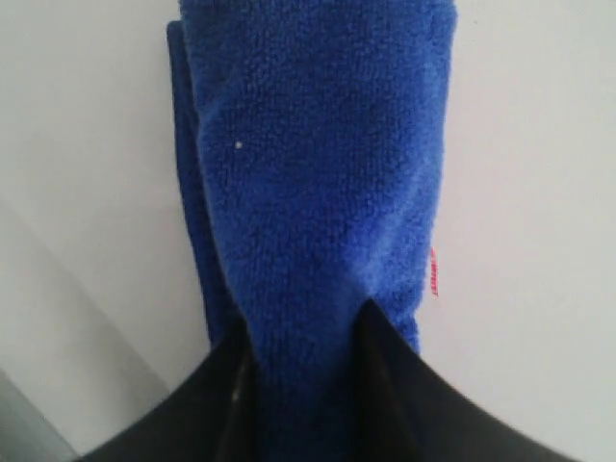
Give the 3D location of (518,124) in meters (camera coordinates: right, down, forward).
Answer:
(0.070, -0.029, 0.158)

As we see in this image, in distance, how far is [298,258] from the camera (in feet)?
0.299

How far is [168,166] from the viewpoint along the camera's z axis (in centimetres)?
13.6

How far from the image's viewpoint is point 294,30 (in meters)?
0.099

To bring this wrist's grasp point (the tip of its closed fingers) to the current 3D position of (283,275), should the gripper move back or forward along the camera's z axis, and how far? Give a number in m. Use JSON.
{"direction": "back", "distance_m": 0.029}

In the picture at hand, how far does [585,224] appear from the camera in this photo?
16.5 cm

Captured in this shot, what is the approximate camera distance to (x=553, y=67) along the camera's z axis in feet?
0.529

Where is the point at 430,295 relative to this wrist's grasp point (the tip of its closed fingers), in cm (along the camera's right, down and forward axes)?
(4.0, -0.5, 3.1)

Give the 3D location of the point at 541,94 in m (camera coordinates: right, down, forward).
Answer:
(0.078, -0.039, 0.160)

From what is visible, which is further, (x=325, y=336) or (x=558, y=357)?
(x=558, y=357)

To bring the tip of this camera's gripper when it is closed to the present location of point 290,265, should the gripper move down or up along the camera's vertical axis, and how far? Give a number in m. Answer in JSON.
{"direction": "up", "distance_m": 0.022}

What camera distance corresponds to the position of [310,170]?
9.5cm

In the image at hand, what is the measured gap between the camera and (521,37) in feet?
0.518

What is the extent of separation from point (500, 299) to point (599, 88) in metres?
0.082

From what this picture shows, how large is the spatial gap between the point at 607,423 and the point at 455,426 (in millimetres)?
146

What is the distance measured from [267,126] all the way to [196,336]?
0.235 ft

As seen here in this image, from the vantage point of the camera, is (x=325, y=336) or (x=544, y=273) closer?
(x=325, y=336)

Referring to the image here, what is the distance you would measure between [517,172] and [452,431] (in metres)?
0.118

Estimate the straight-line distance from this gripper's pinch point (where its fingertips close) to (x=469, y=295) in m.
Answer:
0.063

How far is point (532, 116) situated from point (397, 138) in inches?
3.28

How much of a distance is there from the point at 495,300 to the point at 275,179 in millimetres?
98

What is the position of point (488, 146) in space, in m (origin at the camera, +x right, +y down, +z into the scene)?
(0.059, -0.021, 0.155)

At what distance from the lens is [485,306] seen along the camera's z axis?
155 millimetres

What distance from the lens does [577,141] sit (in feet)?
0.537
